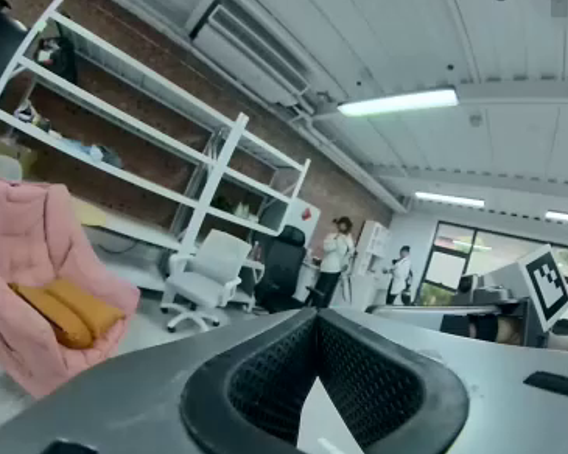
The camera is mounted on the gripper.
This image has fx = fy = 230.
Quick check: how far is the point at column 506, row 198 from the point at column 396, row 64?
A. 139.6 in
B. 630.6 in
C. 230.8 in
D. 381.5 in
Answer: A. 139.6 in
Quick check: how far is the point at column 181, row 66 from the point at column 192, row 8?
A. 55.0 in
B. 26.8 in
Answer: B. 26.8 in
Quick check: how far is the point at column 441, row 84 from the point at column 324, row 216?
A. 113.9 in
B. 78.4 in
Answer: A. 113.9 in
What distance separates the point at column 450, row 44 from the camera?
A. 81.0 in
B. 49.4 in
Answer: B. 49.4 in
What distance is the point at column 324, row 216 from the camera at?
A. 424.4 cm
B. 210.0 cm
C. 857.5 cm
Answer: A. 424.4 cm
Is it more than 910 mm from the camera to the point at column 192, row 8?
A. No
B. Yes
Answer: B. Yes
